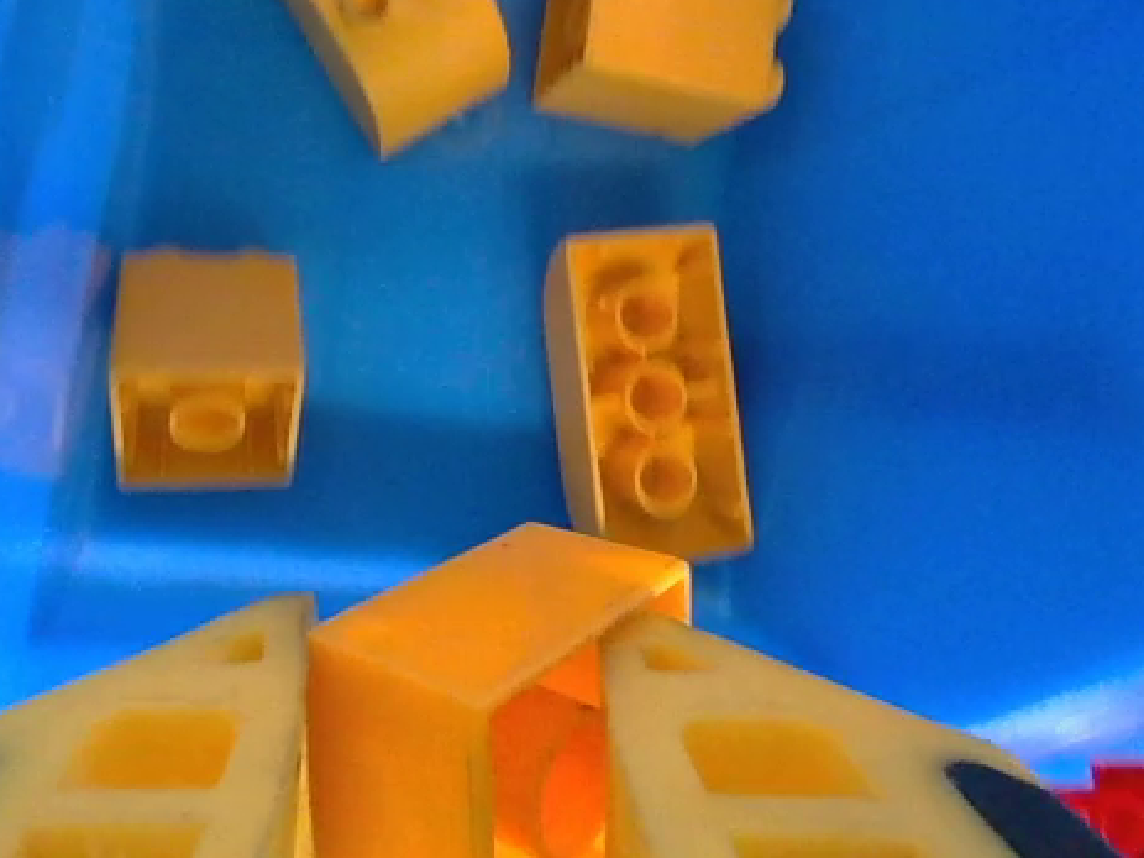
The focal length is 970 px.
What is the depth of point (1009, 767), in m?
0.062
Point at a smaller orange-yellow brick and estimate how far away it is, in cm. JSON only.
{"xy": [636, 317], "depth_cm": 19.3}
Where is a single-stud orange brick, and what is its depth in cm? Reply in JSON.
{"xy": [670, 11], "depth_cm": 18.4}
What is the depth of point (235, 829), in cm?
5.6
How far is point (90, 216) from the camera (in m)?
0.163
